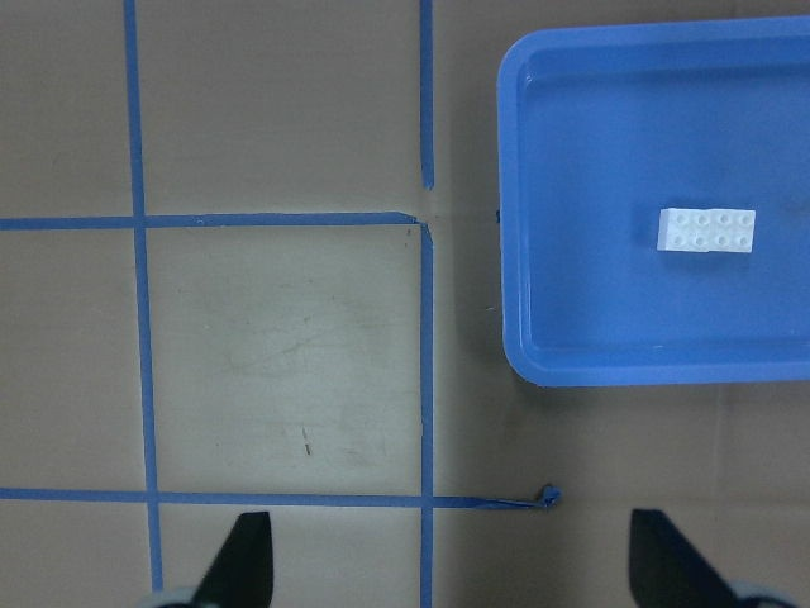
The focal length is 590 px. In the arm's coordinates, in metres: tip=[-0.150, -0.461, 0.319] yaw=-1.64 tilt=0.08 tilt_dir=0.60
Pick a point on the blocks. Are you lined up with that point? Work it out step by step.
Blocks: at (708, 228)
Going straight down, the gripper lands at: (445, 354)
Error right in the picture ≈ 0.200 m
Error up in the picture ≈ 0.096 m
Picture right, in the arm's axes = (cos(yaw), sin(yaw)) = (cos(-1.64), sin(-1.64)) = (-0.069, -0.998)
Picture up, in the arm's axes = (-sin(yaw), cos(yaw)) = (0.998, -0.069)
Move = error right × picture right + error up × picture up = 0.200 × (-0.069, -0.998) + 0.096 × (0.998, -0.069) = (0.082, -0.206) m
New position = tip + move = (-0.150, -0.461) + (0.082, -0.206) = (-0.068, -0.667) m
Length of the move = √(0.082² + (-0.206)²) = 0.222 m
Lined up (within 0.02 m)? 0.222 ≥ 0.02, so no
